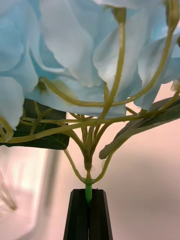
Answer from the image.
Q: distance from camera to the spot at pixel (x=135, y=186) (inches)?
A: 11.7 in
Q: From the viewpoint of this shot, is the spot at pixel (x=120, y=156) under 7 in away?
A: No
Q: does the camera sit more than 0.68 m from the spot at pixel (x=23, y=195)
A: No
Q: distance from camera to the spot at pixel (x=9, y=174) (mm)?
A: 350 mm
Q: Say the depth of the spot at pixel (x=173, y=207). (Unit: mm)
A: 278 mm
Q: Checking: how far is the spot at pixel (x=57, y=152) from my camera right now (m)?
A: 0.345 m
